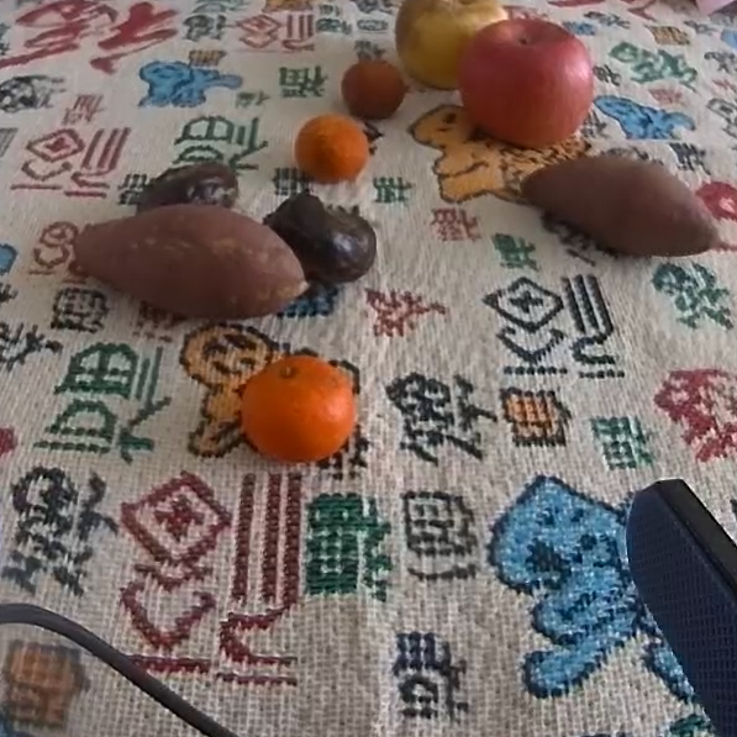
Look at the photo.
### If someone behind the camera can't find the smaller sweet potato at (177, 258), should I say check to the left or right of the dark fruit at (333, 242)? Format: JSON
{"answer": "left"}

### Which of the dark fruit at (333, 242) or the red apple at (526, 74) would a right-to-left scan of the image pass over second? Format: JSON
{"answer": "the dark fruit"}

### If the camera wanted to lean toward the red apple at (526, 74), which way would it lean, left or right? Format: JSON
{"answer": "right"}

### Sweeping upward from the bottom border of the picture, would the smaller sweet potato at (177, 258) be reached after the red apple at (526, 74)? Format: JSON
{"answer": "no"}

